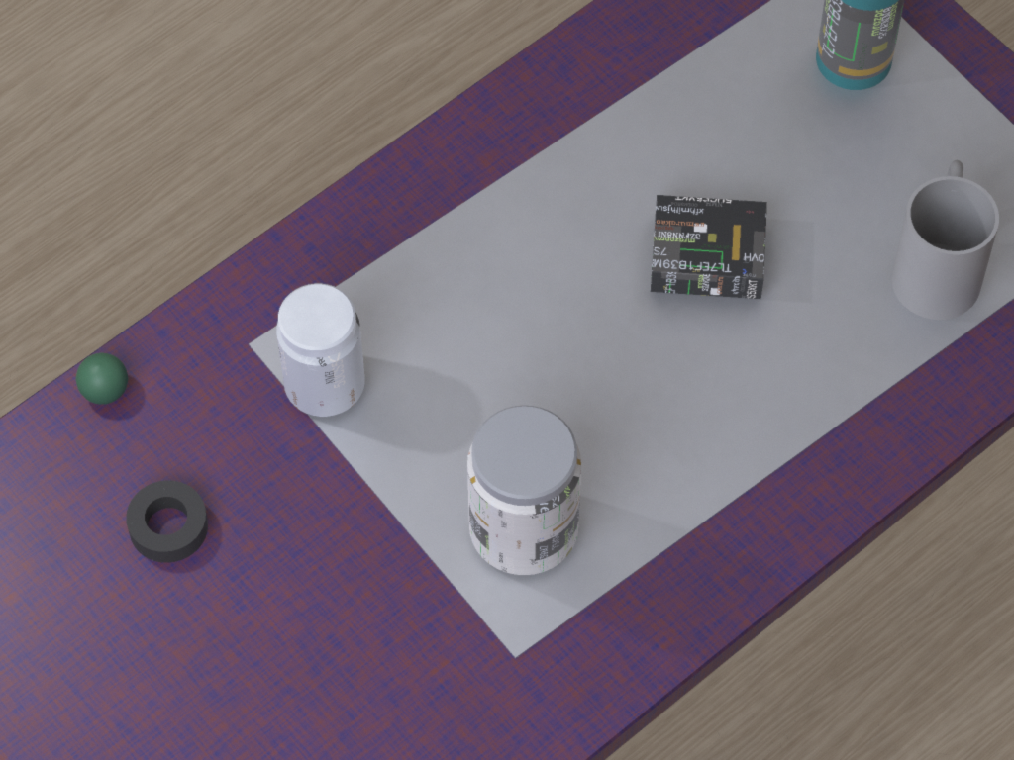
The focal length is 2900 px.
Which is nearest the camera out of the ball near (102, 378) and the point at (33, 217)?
The ball near (102, 378)
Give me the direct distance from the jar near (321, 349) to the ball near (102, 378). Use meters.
0.18 m
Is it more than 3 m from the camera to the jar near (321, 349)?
No
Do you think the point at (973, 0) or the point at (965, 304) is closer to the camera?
The point at (965, 304)
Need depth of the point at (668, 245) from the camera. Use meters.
2.26 m
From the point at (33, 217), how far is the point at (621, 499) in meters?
1.38 m
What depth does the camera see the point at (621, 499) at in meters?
2.19 m
